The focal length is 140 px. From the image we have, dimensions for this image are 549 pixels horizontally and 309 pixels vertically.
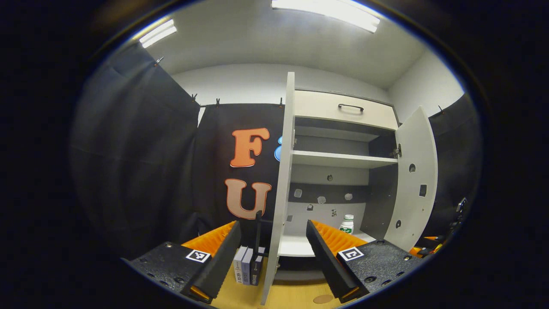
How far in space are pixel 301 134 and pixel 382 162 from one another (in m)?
0.439

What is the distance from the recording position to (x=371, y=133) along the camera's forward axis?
1.681 ft

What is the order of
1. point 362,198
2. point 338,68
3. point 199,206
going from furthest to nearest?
point 338,68, point 199,206, point 362,198

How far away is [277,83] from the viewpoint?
169.1cm

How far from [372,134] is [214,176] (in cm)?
95.9

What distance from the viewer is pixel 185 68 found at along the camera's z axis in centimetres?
179.9

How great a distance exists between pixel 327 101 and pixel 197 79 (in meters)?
2.445

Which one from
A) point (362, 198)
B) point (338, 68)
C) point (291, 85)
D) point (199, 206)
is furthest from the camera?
point (338, 68)

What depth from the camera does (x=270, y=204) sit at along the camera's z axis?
76.1cm

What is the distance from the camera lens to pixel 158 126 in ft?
1.740

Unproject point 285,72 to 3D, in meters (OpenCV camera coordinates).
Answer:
(0.181, -1.477, 1.739)

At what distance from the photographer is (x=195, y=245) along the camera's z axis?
7.4 centimetres

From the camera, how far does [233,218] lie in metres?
0.768

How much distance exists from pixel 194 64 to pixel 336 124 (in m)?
2.865

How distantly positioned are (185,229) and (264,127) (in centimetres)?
93.4

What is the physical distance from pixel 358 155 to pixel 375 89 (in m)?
2.190

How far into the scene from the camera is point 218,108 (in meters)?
1.017

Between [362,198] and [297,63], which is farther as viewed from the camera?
[297,63]

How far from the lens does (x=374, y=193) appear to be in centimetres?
56.4

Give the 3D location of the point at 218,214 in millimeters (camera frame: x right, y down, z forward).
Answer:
(-369, 438, 789)

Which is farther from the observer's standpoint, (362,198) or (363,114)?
(362,198)

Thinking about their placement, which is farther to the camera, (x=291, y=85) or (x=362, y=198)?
(x=362, y=198)

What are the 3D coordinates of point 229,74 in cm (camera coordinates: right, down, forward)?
(-71.5, -150.8, 177.5)
